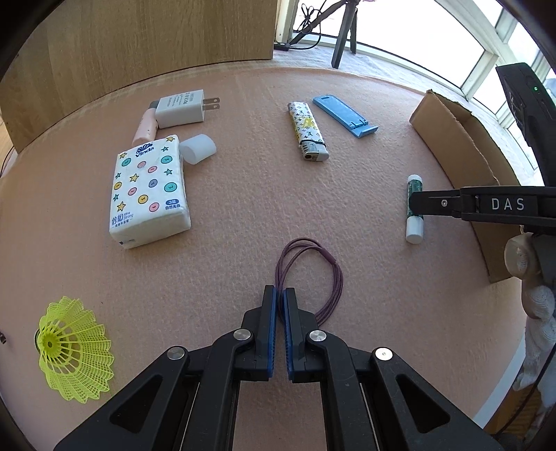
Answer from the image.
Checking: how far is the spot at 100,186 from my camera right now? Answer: That's 138 millimetres.
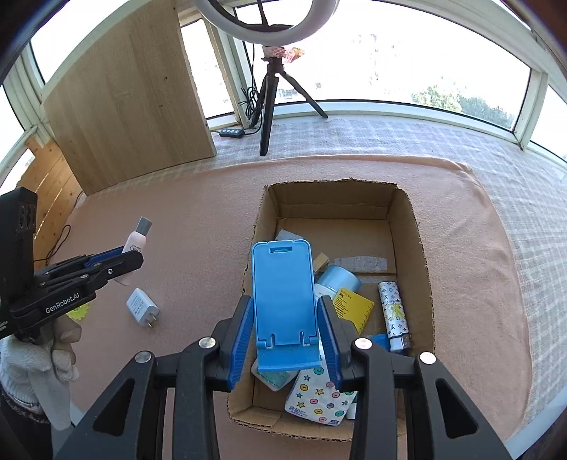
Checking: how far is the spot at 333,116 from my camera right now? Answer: That's 439 millimetres.
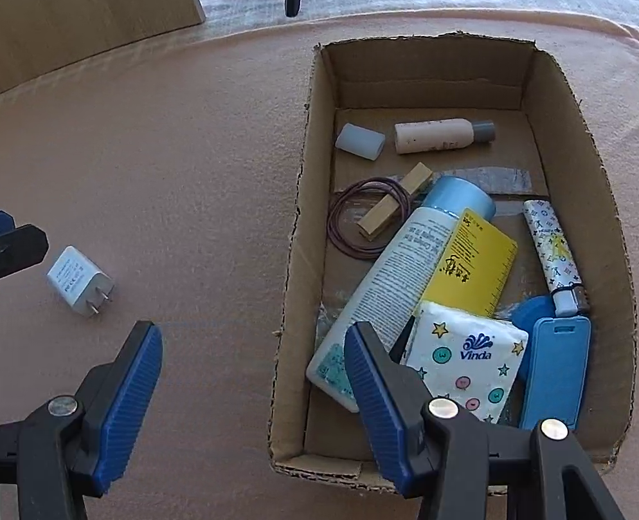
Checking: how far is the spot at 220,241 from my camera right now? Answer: That's 268 millimetres.
